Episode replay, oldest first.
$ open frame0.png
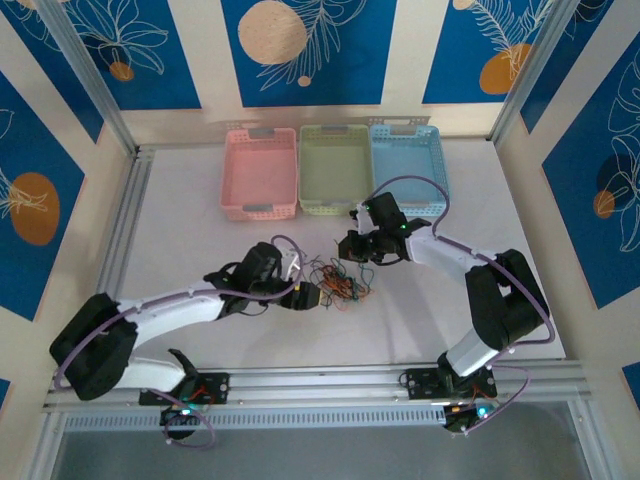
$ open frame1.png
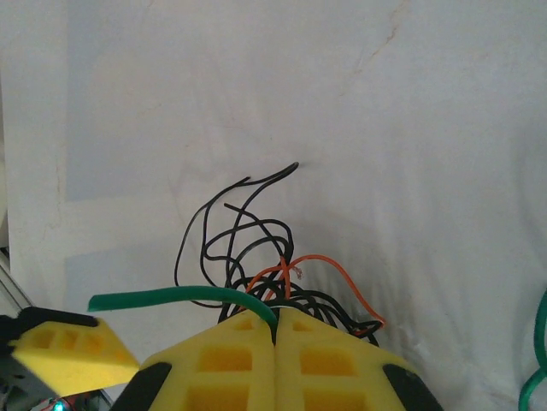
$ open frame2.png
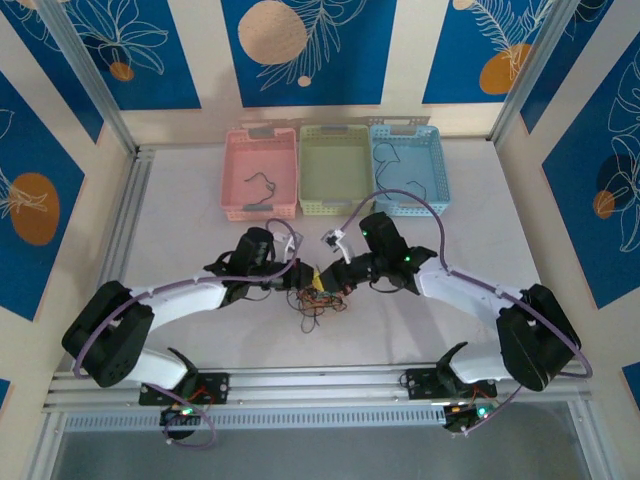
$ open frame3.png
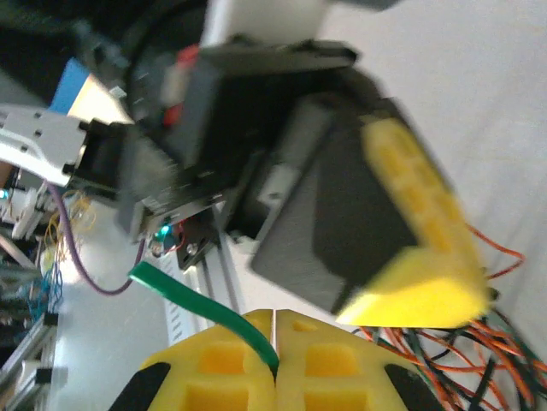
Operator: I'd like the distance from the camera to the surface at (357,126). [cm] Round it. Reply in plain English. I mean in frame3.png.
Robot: The surface at (357,126) appears at a camera distance of 8 cm.
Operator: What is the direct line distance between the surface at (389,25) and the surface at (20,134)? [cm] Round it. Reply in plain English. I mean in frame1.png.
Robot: The vector from the surface at (389,25) to the surface at (20,134) has a length of 49 cm.
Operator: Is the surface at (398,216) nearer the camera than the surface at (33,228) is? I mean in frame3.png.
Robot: yep
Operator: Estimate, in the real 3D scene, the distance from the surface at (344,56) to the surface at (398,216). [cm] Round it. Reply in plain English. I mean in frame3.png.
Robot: Going straight from the surface at (344,56) to the surface at (398,216) covers 6 cm.
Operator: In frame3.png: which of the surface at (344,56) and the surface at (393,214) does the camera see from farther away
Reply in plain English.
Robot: Of the surface at (344,56) and the surface at (393,214), the one farther from the camera is the surface at (344,56).
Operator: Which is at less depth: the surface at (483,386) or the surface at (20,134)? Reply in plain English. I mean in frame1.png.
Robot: In the depth comparison of the surface at (483,386) and the surface at (20,134), the closer one is the surface at (483,386).
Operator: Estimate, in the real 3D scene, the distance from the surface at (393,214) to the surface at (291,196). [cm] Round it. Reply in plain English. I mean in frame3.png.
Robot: In the real scene, the surface at (393,214) and the surface at (291,196) are separated by 3 cm, point to point.
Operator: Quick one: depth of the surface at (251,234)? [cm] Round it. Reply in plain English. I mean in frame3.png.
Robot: In camera coordinates, the surface at (251,234) has a depth of 12 cm.
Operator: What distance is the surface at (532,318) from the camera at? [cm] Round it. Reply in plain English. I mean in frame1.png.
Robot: From the lens, the surface at (532,318) is about 12 cm away.
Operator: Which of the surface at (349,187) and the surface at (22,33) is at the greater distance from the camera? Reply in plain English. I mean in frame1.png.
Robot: Between the surface at (349,187) and the surface at (22,33), the object deeper in the scene is the surface at (22,33).
